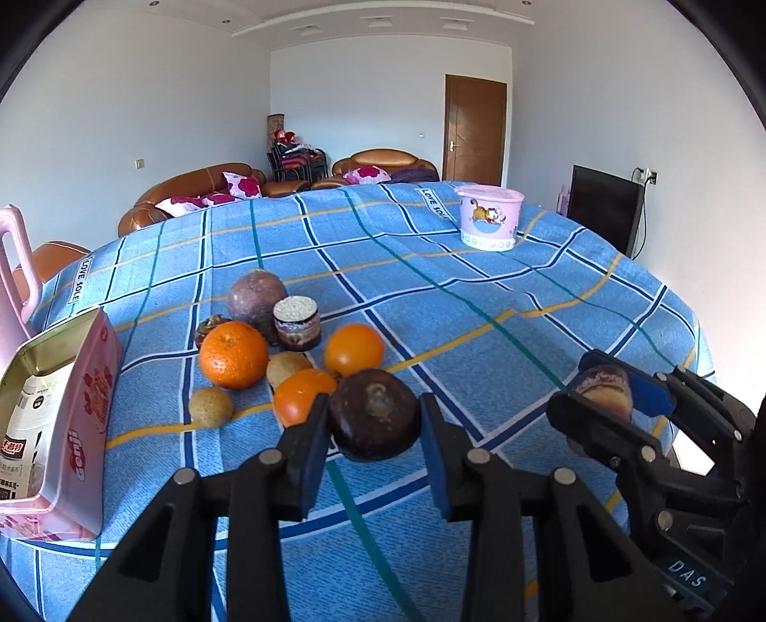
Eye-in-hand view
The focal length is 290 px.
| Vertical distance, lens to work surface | 13.6 centimetres |
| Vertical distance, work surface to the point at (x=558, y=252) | 1.6 centimetres |
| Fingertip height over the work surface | 3.1 centimetres |
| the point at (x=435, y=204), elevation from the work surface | 2.5 centimetres |
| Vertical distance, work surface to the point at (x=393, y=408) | 4.8 centimetres |
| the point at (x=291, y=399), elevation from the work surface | 2.5 centimetres |
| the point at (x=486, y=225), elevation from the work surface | 3.1 centimetres |
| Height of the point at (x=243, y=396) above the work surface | 0.0 centimetres |
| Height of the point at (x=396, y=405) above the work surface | 4.8 centimetres |
